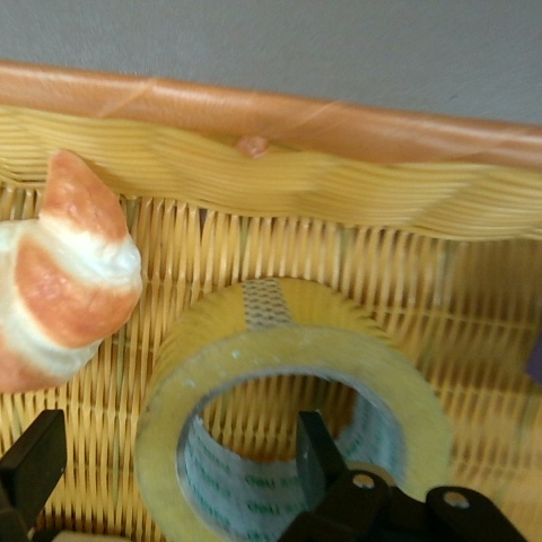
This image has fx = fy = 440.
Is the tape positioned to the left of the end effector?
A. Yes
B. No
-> B.
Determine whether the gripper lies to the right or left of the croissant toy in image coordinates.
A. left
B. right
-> B.
